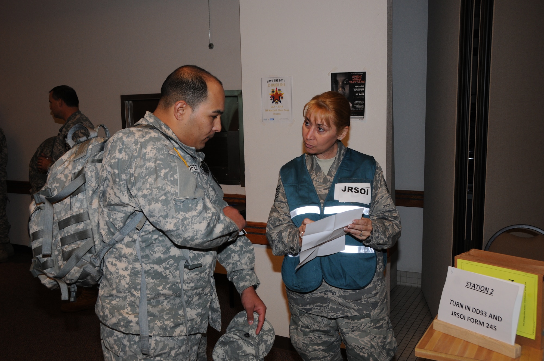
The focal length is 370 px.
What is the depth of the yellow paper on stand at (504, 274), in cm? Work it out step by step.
Edge pixels: (458, 259), (534, 338)
Actual size ≈ 36.4 cm
Apparent size = sqrt((534 - 458)^2 + (338 - 259)^2) = 110 px
Depth = focal length * actual size / apparent size = 370 * 36.4 / 110 = 122.4 cm
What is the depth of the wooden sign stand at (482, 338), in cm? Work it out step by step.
Edge pixels: (433, 324), (521, 352)
Actual size ≈ 31.3 cm
Apparent size = sqrt((521 - 433)^2 + (352 - 324)^2) = 92 px
Depth = focal length * actual size / apparent size = 370 * 31.3 / 92 = 125.9 cm
